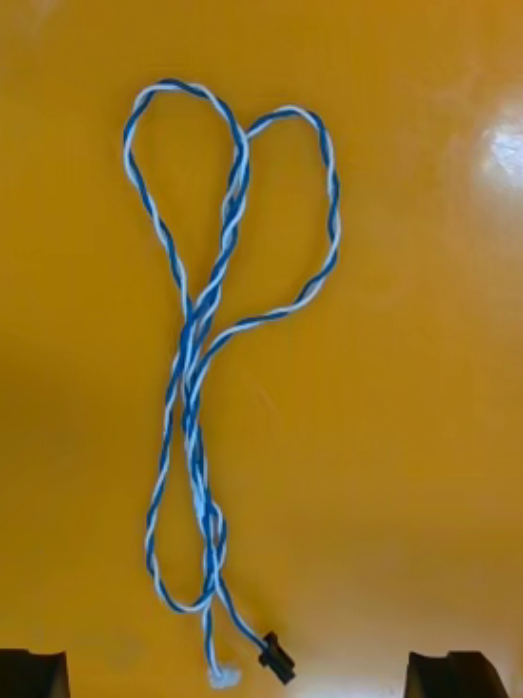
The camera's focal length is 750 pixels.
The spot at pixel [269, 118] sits 16.5cm from the camera.
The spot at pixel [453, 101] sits 16.7cm from the camera.
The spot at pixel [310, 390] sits 18.6cm from the camera.
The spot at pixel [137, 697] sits 21.0cm from the camera.
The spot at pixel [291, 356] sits 18.3cm from the camera.
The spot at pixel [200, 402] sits 18.4cm from the camera.
